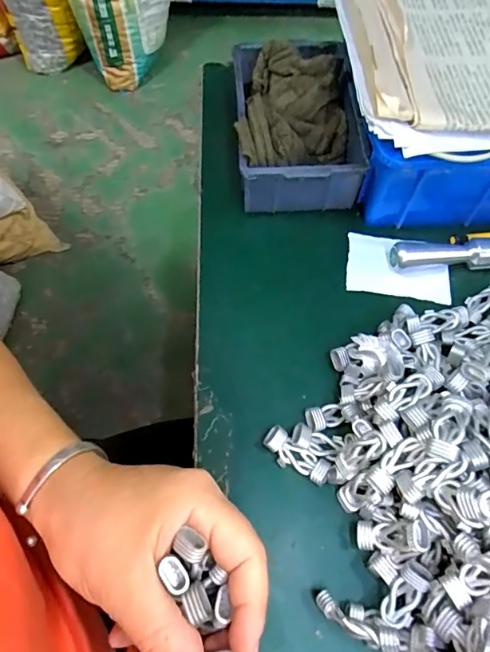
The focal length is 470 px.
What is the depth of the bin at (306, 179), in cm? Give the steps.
Opposite edges: (299, 40), (299, 211)
Physical size ≈ 13.8 cm
Apparent size = 211 - 40 = 171 px
Depth = focal length × physical size / apparent size = 470 × 13.8 / 171 = 37.9 cm
